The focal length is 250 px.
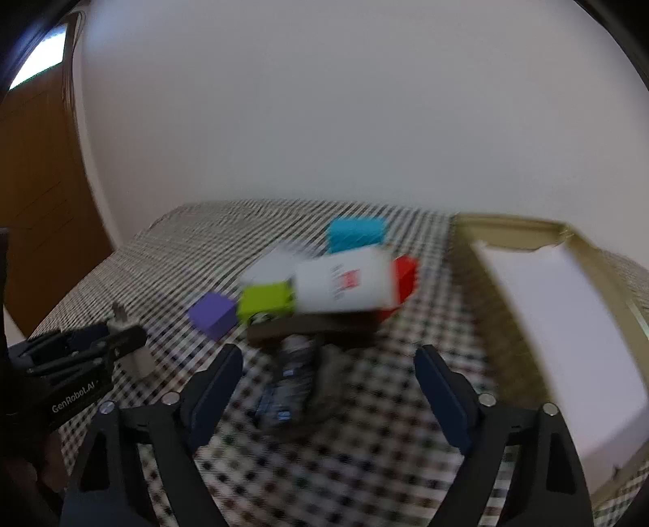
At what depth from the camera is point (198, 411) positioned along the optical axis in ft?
0.204

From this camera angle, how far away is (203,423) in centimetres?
6.2

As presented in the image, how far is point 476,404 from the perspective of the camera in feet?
0.209

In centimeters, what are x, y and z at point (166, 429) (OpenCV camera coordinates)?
(-4.5, 4.3, 5.1)

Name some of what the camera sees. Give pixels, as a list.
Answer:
- card box (344, 281)
- red brick (405, 271)
- gold tin tray (528, 324)
- wooden door (36, 195)

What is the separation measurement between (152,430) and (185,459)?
0.053 feet

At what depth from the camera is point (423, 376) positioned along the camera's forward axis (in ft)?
0.316

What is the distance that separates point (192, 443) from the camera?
5.4 centimetres

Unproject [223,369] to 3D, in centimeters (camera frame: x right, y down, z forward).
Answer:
(-3.8, 3.4, 8.4)

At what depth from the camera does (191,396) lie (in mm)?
67

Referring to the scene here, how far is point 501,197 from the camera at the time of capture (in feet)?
1.075

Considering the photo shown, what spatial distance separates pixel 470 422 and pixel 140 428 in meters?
0.100

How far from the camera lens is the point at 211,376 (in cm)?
7.8
